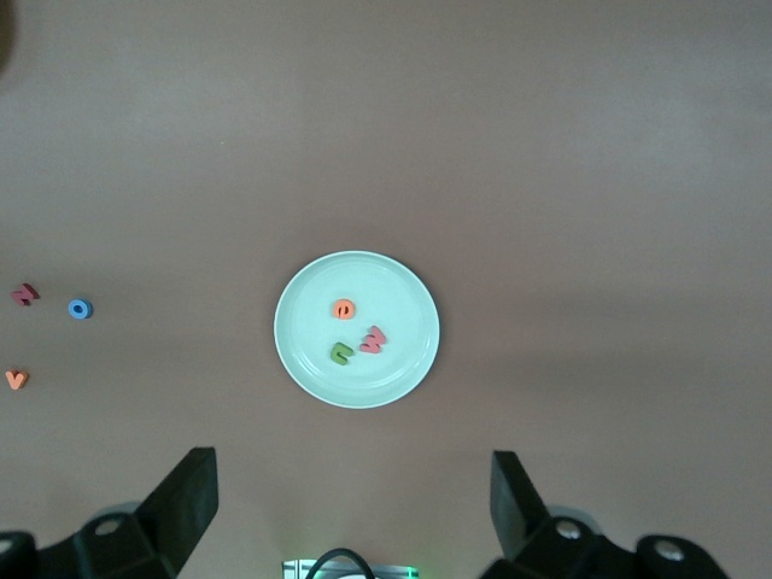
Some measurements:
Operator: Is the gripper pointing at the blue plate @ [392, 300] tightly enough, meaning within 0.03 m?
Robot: yes
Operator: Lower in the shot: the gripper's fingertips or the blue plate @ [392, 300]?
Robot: The gripper's fingertips.
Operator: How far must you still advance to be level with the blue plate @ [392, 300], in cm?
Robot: 40.6 cm.
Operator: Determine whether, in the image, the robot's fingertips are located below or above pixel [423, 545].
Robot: Above.
